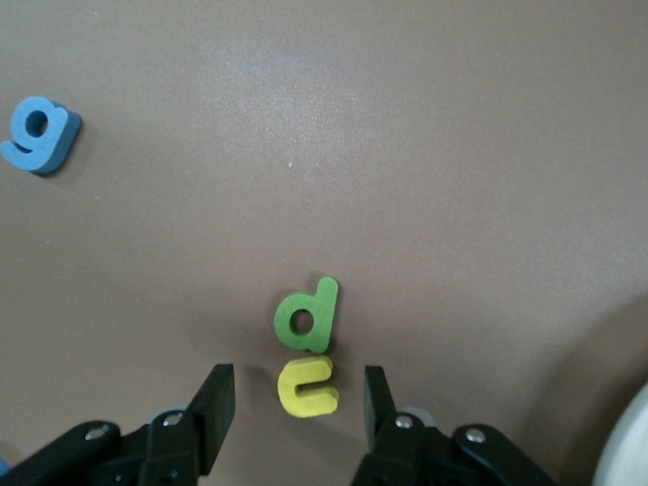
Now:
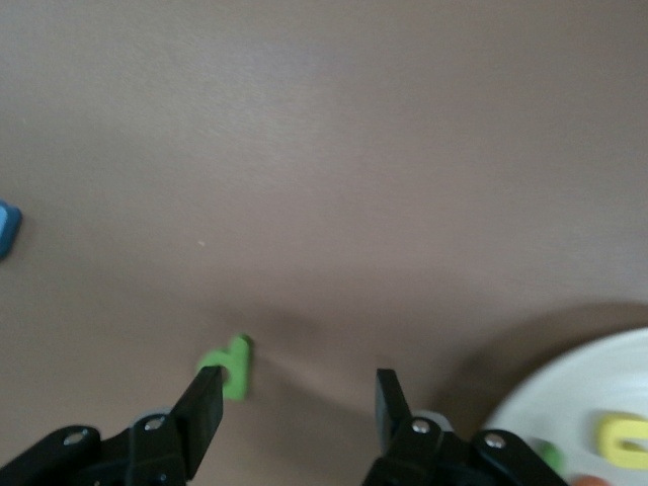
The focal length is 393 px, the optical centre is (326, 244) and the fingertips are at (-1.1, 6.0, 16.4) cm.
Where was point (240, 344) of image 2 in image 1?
[328, 286]
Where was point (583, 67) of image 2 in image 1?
out of view
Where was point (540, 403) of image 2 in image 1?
out of view
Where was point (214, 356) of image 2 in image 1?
[298, 300]
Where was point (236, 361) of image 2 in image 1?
[322, 305]
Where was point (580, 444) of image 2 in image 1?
out of view
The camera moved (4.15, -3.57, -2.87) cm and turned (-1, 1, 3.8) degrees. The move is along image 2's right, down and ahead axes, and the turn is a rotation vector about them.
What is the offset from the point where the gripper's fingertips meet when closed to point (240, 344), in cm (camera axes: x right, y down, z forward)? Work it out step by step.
Same point in image 1: (328, 286)
Lens distortion: small
With the camera's turn undone = (328, 286) rotated by (1, -1, -3.8) degrees = (324, 279)
Disparity in x = 324 - 240 = 84 px
Pixels from centre = 324 - 326 = -2 px
Depth = (focal length * move right - pixels from centre * move ahead) / disparity = (393 * 4.15 - (-2) * (-2.87)) / 84 = (1630.95 - 5.74) / 84 = 1625.21 / 84 = 19.3 cm
Right of the camera = (x - centre x) * depth / focal length = (240 - 326) * 19.3 / 393 = -4.2 cm
Down from the camera = (y - centre y) * depth / focal length = (344 - 244) * 19.3 / 393 = 4.9 cm
Offset = (right, down, depth) - fingertips = (-4.2, 4.9, 19.3) - (-1.1, 6.0, 16.4) = (-3.1, -1.1, 2.9) cm
Between the fingers? no
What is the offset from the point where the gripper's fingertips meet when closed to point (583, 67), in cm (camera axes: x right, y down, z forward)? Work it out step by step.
Same point in image 1: out of view, so can't triangulate
Depth ~ 18.3 cm
Right of the camera ~ 12.1 cm
Down from the camera ~ -8.4 cm
Offset = (right, down, depth) - fingertips = (12.1, -8.4, 18.3) - (-1.1, 6.0, 16.4) = (13.2, -14.4, 1.9) cm
Between the fingers? no
